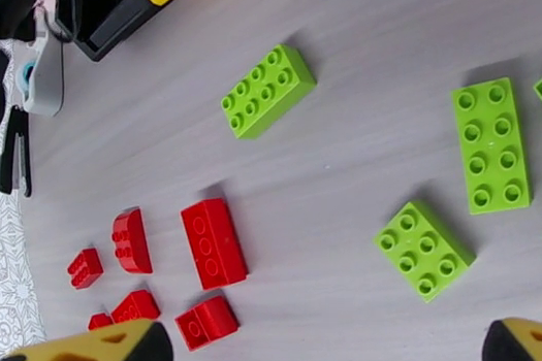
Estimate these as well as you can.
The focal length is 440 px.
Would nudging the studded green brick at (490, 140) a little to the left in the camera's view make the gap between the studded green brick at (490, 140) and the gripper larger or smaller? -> Smaller
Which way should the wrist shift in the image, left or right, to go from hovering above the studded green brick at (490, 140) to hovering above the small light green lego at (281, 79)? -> Left
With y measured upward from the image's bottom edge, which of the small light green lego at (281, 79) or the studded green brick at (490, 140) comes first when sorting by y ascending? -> The studded green brick
